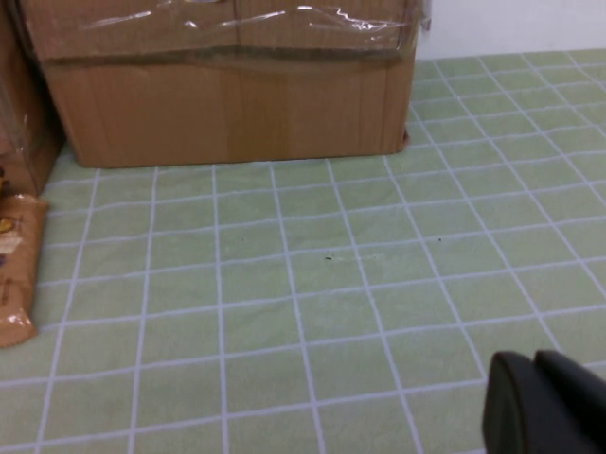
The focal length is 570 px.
If you measured from the camera, how much farther would pixel x=314, y=114 be than pixel x=223, y=347? 5.0 inches
Between pixel x=45, y=67 and pixel x=182, y=391, which is further from where the shot was taken? pixel x=45, y=67
Where along the depth axis is pixel x=239, y=234, counting from the camera? 17.1 inches
I want to know how far pixel x=581, y=171 is from the camera. 19.2 inches
What distance is pixel x=63, y=109 from the camera at? 18.3 inches
Please give distance of pixel x=182, y=391 from pixel x=314, y=114. 10.0 inches
Measure the straight-line distance from pixel x=581, y=171 to pixel x=63, y=109. 16.9 inches
